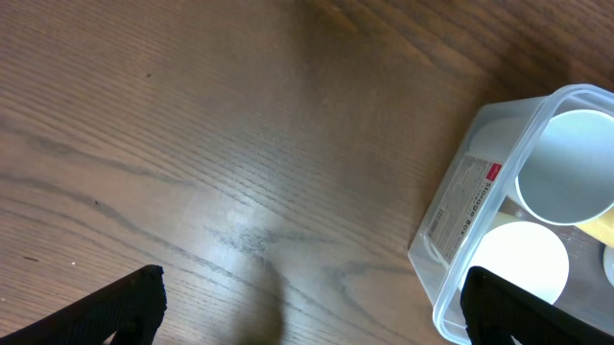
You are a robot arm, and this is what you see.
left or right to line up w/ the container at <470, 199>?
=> Right.
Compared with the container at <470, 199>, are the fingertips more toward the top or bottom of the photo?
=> Bottom.
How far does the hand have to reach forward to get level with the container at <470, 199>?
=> 0.120 metres.
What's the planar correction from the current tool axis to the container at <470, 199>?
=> Right: 0.116 metres, down: 0.042 metres.
